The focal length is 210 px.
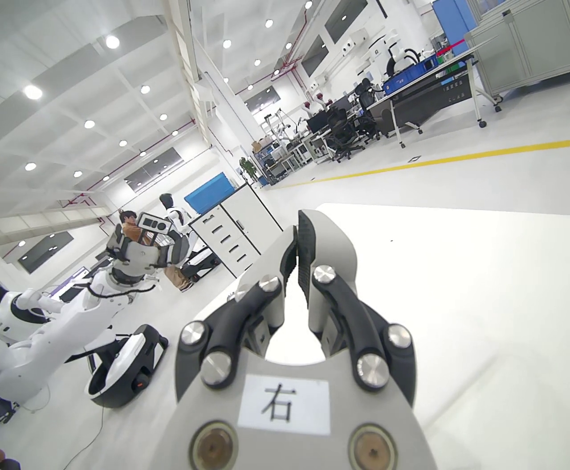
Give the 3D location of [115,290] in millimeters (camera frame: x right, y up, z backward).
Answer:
(-379, -148, -447)

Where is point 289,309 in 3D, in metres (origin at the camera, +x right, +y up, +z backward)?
(0.006, -0.187, -0.461)

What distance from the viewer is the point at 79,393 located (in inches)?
101.50

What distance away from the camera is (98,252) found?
5888 millimetres

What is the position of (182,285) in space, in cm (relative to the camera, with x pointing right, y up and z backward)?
(-185.5, -110.0, -373.1)

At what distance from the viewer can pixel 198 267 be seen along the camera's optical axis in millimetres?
3700

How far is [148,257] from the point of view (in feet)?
1.365

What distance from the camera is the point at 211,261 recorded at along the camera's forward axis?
3.841 m

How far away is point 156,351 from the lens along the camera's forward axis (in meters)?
2.167

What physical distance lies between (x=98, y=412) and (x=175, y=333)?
1.114 meters

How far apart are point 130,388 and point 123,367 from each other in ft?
0.730

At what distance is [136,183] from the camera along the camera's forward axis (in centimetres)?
637.0

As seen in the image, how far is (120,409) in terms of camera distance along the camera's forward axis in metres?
1.875

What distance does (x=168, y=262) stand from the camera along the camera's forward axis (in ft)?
1.416
